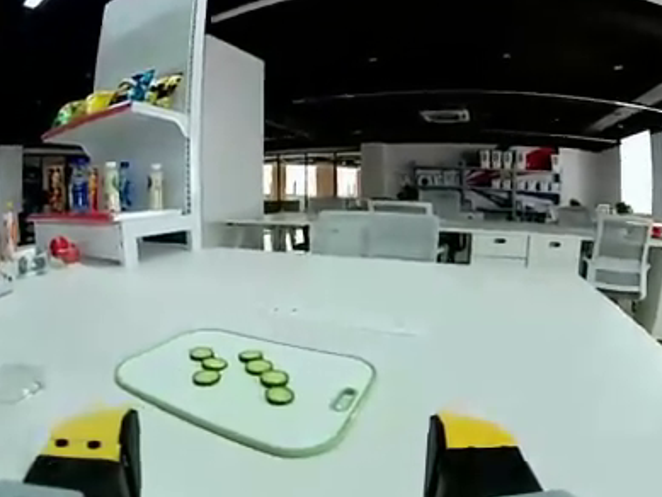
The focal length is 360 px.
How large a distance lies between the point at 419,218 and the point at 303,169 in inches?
175.25

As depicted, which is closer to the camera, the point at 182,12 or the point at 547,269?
the point at 547,269

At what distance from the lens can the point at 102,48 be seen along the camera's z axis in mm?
1389

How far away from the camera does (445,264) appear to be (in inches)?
43.03

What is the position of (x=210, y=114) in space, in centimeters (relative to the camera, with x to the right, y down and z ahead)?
(-103.7, -118.0, 286.5)

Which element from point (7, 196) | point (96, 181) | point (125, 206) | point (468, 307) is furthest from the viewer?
point (7, 196)

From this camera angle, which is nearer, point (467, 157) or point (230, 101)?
point (230, 101)

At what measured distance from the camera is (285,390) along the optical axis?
36.1 cm

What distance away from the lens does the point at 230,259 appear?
1172 mm

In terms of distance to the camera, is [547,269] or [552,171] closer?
[547,269]

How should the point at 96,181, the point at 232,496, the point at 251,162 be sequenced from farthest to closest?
the point at 251,162 → the point at 96,181 → the point at 232,496

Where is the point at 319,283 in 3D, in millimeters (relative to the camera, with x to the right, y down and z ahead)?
(-28, 84, 866)

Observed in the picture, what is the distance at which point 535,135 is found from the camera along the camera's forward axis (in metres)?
5.132

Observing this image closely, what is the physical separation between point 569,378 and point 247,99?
143.67 inches

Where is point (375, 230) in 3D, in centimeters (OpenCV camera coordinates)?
(15.7, -6.3, 126.1)

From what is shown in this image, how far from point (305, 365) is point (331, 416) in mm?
114

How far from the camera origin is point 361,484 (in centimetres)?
23.6

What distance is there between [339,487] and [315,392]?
14.3cm

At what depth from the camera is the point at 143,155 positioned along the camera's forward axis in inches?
50.83

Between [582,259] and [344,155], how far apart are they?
13.044ft

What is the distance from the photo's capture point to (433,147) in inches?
218.57

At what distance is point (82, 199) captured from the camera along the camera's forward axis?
109.5 cm

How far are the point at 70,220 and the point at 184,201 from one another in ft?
1.481
